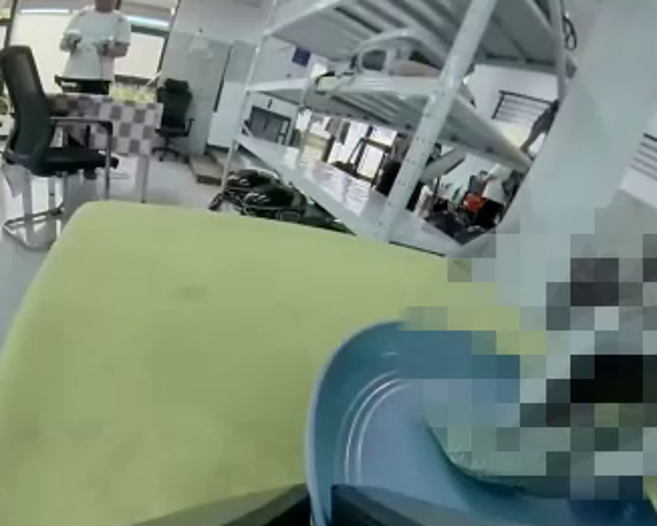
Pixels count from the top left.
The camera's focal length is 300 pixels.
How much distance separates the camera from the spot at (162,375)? 13.5 centimeters.
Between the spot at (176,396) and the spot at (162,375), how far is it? 1.5 centimeters.
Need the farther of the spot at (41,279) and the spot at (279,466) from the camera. The spot at (41,279).
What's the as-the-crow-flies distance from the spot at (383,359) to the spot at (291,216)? 192.1 centimeters.
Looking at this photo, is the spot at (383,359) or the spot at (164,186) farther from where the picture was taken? The spot at (164,186).
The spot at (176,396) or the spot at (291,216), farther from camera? The spot at (291,216).
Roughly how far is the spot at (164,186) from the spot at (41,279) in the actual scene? 317.5 centimeters.
